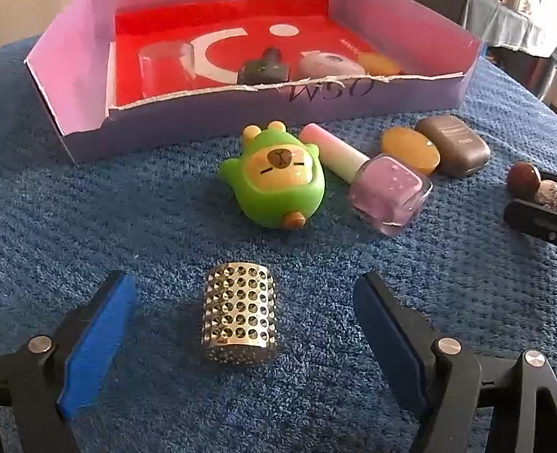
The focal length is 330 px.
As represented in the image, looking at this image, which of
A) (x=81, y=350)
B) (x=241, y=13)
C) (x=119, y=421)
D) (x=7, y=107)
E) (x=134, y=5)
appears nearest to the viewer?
(x=81, y=350)

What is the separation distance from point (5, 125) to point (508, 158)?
1.280 ft

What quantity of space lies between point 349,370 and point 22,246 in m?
0.15

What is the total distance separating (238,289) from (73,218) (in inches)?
3.73

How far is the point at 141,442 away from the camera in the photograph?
8.8 centimetres

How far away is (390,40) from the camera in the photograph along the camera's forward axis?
30.6cm

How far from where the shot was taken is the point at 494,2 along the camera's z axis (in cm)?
95.7

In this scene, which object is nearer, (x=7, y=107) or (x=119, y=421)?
(x=119, y=421)

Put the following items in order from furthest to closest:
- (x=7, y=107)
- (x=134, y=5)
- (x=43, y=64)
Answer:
1. (x=134, y=5)
2. (x=7, y=107)
3. (x=43, y=64)

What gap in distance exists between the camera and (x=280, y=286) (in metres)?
0.13

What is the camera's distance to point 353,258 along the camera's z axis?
0.15m

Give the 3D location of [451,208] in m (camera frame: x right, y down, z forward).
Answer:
(0.100, -0.008, 0.174)

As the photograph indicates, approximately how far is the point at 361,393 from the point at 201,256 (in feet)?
0.28

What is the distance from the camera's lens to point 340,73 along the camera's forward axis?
8.47 inches

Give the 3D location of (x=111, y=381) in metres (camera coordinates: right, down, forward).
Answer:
(-0.057, 0.057, 0.099)

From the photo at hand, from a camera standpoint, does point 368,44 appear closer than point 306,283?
No

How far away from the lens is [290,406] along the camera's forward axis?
4.11 inches

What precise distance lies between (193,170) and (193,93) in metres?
0.04

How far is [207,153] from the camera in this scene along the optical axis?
0.585 feet

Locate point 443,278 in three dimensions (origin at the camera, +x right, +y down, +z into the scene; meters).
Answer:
(0.079, 0.026, 0.144)

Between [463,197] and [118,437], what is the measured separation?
210 mm

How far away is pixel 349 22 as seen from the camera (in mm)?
352

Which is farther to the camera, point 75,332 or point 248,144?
point 248,144
